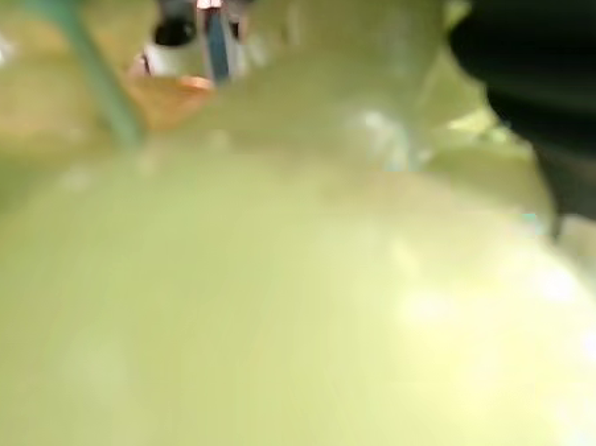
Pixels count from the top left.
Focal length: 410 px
The camera sees pixel <369, 276> at a depth of 5 centimetres.
The distance from the camera to pixel <455, 96> minus the distance to pixel <106, 275> comes out to 3 centimetres.
The depth of pixel <341, 370> is 5 centimetres.
Looking through the camera, pixel <549, 186> is about 6 centimetres away.
Pixel <253, 259> appears at a camera distance of 5 centimetres.
Going straight from pixel <253, 259> to pixel <455, 96> covers 5 centimetres.
The photo places pixel <142, 239> at a depth of 5 centimetres.
